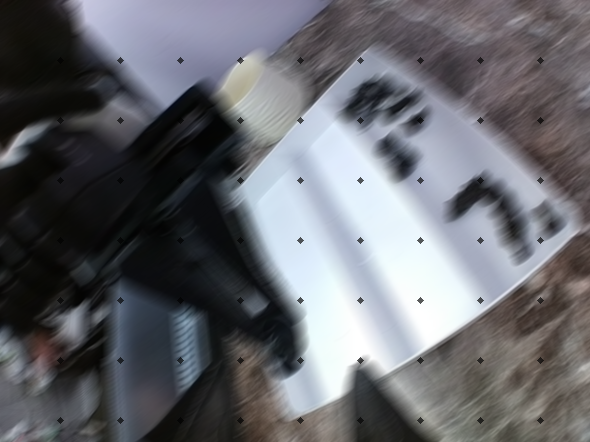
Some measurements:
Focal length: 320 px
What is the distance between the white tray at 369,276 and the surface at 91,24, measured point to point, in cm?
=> 58.6
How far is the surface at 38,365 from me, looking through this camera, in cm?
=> 69.4
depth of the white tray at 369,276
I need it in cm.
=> 26.6
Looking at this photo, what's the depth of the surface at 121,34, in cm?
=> 44.2
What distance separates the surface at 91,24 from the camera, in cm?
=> 40.5
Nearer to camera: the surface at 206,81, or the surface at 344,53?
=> surface at 344,53
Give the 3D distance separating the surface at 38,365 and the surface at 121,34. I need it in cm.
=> 94.0
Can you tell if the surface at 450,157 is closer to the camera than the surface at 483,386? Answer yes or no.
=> No
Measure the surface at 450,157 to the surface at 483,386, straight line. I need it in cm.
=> 18.4
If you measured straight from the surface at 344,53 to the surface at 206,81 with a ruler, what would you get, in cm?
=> 32.3
